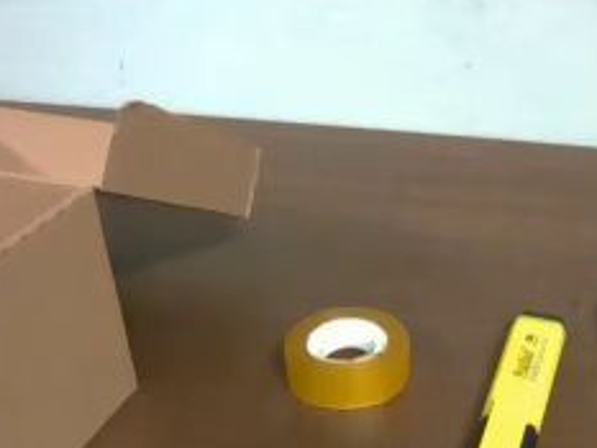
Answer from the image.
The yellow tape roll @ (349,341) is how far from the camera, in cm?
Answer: roughly 38.4 cm
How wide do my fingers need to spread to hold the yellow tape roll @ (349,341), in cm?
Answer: roughly 5.5 cm
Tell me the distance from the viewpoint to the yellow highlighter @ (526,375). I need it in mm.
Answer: roughly 368 mm
